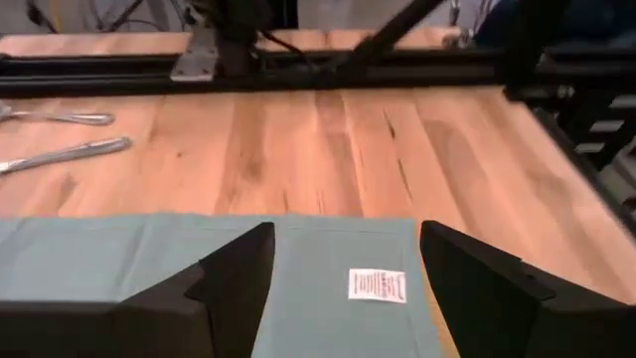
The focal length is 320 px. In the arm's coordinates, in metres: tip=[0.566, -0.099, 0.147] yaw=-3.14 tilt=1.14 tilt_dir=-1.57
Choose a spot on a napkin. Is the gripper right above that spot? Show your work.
Napkin: pixel (328, 261)
Where the gripper would land: below the picture
Gap right in the picture ~ -0.003 m
Gap up in the picture ~ 0.074 m
Picture right, in the arm's axes = (cos(yaw), sin(yaw)) = (cos(-3.14), sin(-3.14)) = (-1.000, -0.002)
Picture up, in the arm's axes = (-sin(yaw), cos(yaw)) = (0.002, -1.000)
Move = gap right * picture right + gap up * picture up = -0.003 * (-1.000, -0.002) + 0.074 * (0.002, -1.000) = (0.003, -0.074) m
Goal = tip + move = (0.566, -0.099) + (0.003, -0.074) = (0.569, -0.173) m
Length of the move = sqrt(0.003**2 + (-0.074)**2) = 0.074 m
Lined up (within 0.02 m)? 0.074 >= 0.02, so no
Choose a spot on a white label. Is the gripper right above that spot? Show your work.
White label: pixel (376, 284)
Where the gripper would land: below the picture
Gap right in the picture ~ 0.033 m
Gap up in the picture ~ 0.054 m
Picture right, in the arm's axes = (cos(yaw), sin(yaw)) = (cos(-3.14), sin(-3.14)) = (-1.000, -0.002)
Picture up, in the arm's axes = (-sin(yaw), cos(yaw)) = (0.002, -1.000)
Move = gap right * picture right + gap up * picture up = 0.033 * (-1.000, -0.002) + 0.054 * (0.002, -1.000) = (-0.033, -0.054) m
Goal = tip + move = (0.566, -0.099) + (-0.033, -0.054) = (0.533, -0.153) m
Length of the move = sqrt((-0.033)**2 + (-0.054)**2) = 0.063 m
Lined up (within 0.02 m)? 0.063 >= 0.02, so no
